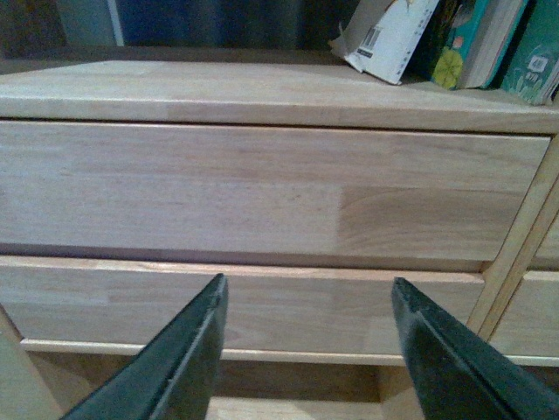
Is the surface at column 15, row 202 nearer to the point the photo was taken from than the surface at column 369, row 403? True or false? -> true
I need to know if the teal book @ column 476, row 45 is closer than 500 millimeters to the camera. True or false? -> true
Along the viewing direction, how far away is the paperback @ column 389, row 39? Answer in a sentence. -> The distance from the camera to the paperback @ column 389, row 39 is 344 millimeters.
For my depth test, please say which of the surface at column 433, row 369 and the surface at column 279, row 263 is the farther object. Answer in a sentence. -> Of the surface at column 433, row 369 and the surface at column 279, row 263, the more remote from the camera is the surface at column 279, row 263.
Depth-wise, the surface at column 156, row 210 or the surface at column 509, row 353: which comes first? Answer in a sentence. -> Comparing the surface at column 156, row 210 and the surface at column 509, row 353, the smaller distance from the camera belongs to the surface at column 156, row 210.
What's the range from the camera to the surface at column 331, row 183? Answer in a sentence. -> By my estimate, the surface at column 331, row 183 is 306 millimeters from the camera.
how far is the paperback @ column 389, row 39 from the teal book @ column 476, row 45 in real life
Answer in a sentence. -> In the real scene, the teal book @ column 476, row 45 and the paperback @ column 389, row 39 are separated by 80 millimeters, point to point.
